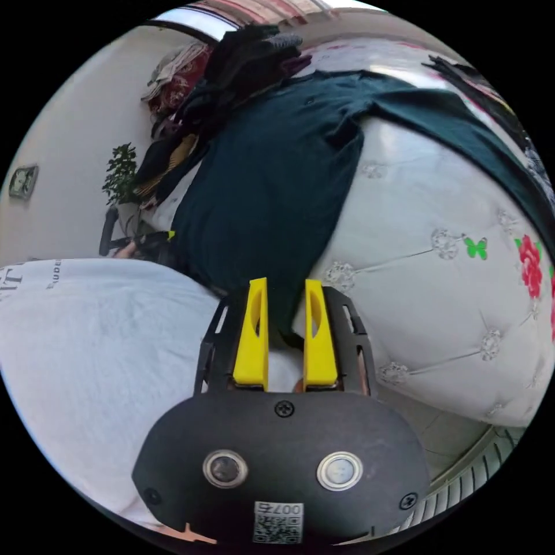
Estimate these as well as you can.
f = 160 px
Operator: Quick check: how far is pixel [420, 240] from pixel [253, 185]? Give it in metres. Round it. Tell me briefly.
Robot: Pixel [253, 185] lies at a distance from pixel [420, 240] of about 0.32 metres.
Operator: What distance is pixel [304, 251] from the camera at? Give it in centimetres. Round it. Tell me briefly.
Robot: Pixel [304, 251] appears at a camera distance of 23 centimetres.
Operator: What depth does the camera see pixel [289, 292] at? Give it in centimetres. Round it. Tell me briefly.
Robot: Pixel [289, 292] sits 24 centimetres from the camera.
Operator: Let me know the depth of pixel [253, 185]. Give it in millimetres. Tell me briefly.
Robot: From where the picture was taken, pixel [253, 185] is about 316 millimetres away.
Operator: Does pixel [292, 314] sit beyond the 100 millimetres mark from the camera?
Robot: Yep
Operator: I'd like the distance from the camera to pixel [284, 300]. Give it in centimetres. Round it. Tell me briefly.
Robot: The estimated depth of pixel [284, 300] from the camera is 24 centimetres.
